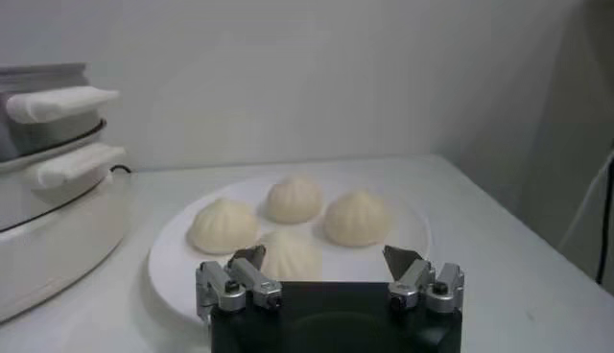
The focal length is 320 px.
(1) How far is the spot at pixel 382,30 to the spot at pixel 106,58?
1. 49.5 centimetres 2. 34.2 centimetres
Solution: 1.
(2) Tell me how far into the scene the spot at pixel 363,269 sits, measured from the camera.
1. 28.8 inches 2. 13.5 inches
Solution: 2.
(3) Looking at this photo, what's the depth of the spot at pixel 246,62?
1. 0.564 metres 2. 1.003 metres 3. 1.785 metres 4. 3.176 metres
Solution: 1.
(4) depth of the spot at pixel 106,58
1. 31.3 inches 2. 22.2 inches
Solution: 2.
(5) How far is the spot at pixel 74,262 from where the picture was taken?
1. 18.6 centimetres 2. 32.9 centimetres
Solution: 2.
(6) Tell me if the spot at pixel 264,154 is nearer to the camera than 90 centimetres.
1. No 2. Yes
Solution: 2.
